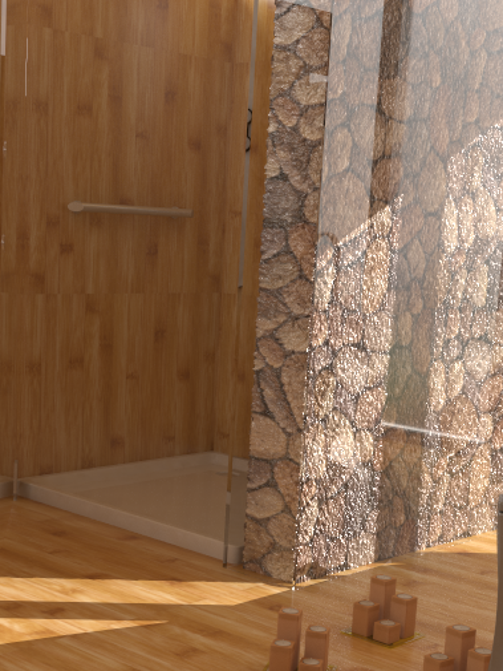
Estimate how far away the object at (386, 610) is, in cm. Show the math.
Endpoints: (385, 574), (386, 645)
Actual size ~ 16.1 cm
Size in pixels = sqrt((386 - 385)**2 + (645 - 574)**2) = 71 px
Focal length ~ 1180 px
Depth = focal length * actual size / size in pixels = 1180 * 16.1 / 71 = 267.6 cm
